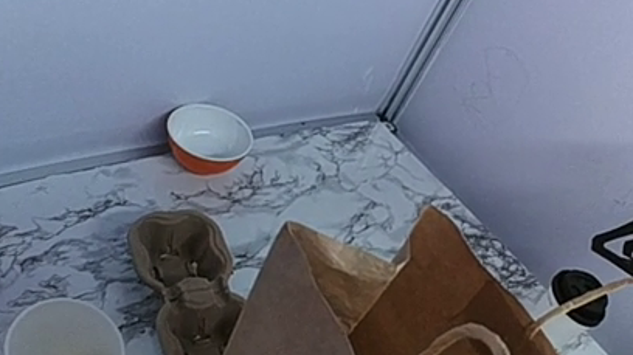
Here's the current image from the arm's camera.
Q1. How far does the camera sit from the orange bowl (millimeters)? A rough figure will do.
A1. Along the camera's viewing axis, the orange bowl is 694 mm out.

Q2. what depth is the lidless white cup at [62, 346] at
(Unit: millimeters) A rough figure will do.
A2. Along the camera's viewing axis, the lidless white cup at [62, 346] is 350 mm out.

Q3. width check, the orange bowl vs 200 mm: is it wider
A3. nope

